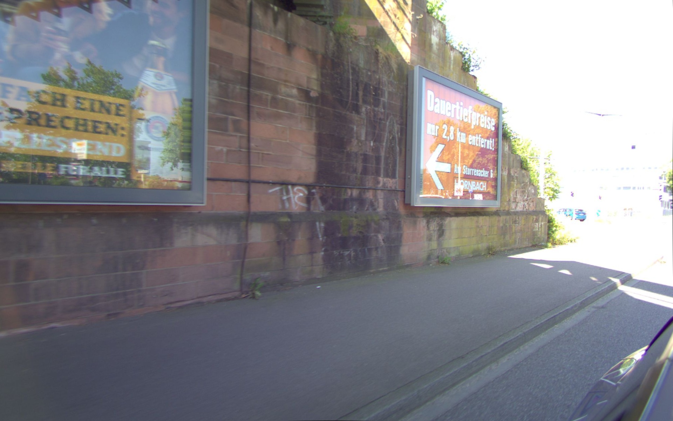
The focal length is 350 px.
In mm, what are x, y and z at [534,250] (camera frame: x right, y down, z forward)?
(6217, 1295, 10712)

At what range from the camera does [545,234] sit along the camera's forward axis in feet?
39.5

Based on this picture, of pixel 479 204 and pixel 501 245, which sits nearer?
pixel 501 245

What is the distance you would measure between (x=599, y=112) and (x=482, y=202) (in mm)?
23961

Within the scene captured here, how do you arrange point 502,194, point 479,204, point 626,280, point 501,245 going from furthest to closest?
1. point 479,204
2. point 502,194
3. point 501,245
4. point 626,280

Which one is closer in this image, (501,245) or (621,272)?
(621,272)

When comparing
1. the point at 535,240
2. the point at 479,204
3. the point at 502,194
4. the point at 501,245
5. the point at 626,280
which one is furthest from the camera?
the point at 479,204

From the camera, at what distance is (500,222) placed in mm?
10302

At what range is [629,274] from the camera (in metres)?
7.46

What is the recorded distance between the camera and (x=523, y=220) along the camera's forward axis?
11213 millimetres

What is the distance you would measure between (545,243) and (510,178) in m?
3.93

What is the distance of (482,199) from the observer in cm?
5515

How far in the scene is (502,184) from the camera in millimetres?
9851

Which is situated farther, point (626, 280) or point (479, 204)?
point (479, 204)

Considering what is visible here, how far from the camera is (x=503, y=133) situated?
10.3 metres

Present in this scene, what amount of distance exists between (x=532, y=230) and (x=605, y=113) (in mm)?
29861

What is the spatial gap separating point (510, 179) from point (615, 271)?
3482 millimetres

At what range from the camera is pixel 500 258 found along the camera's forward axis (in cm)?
902

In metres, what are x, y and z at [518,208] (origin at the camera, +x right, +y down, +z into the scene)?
(6.01, 0.06, 11.21)

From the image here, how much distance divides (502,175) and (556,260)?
2541 millimetres

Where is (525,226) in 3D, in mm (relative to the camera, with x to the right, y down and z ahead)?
(6309, 627, 11352)

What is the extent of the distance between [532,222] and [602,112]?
96.4 ft

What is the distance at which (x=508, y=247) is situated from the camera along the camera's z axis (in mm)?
10617
